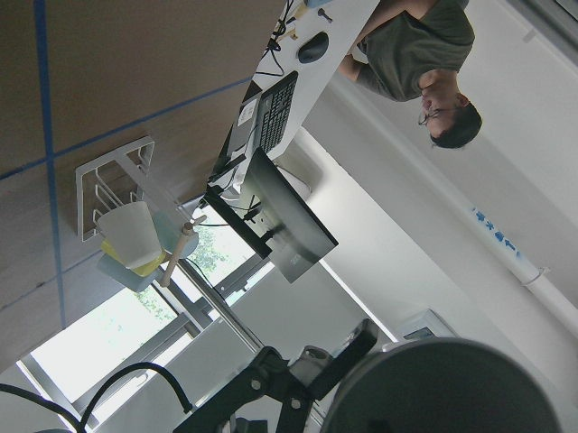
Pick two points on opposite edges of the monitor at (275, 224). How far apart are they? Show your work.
Physical size ~ 31.4 cm
Edge pixels: (242, 184), (310, 266)
Apparent size = sqrt((310 - 242)**2 + (266 - 184)**2) = 107 px
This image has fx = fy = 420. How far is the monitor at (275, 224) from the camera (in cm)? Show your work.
Distance from the camera = focal length * physical size / apparent size = 420 * 31.4 / 107 = 123.3 cm
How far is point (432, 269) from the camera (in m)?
2.380
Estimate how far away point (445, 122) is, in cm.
164.3
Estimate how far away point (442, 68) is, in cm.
169.2
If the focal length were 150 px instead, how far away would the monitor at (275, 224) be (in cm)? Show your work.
Distance from the camera = focal length * physical size / apparent size = 150 * 31.4 / 107 = 44.0 cm
